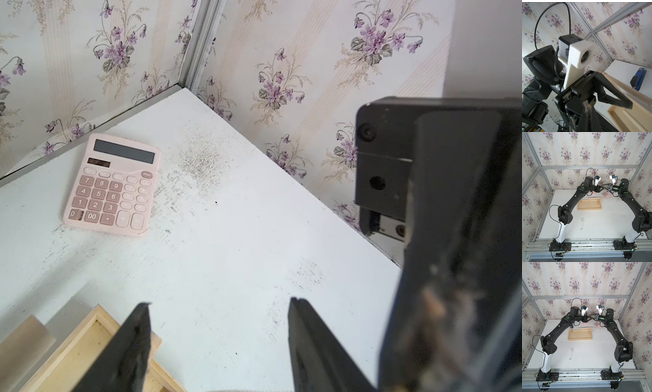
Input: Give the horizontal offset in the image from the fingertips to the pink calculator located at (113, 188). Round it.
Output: 17 centimeters left.
